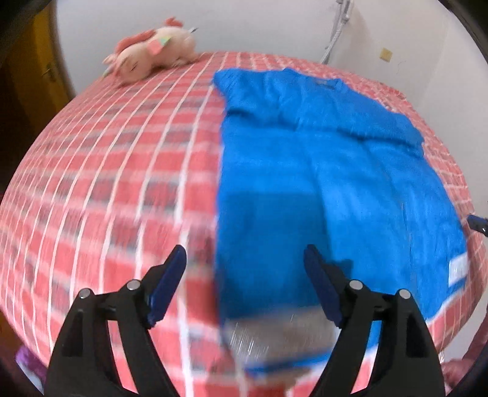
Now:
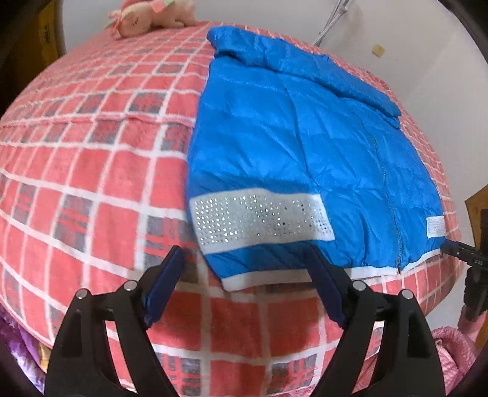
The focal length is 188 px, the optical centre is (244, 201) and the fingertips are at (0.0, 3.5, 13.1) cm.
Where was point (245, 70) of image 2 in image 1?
[260, 131]
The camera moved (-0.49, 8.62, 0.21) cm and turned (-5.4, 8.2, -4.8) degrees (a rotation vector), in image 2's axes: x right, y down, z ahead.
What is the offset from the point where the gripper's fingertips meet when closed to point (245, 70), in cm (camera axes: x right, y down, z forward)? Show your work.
In image 1: (260, 131)
Lens distortion: too large to triangulate
Estimated depth: about 23.0 cm
Right of the camera: about 0.2 cm
Down from the camera: about -19.6 cm
From the fingertips = (right, down, depth) - fingertips = (0.2, -19.6, 23.0) - (0.0, 3.5, 13.1) = (0.2, -23.1, 9.9) cm
If I closed now, would that point be between the fingertips? no
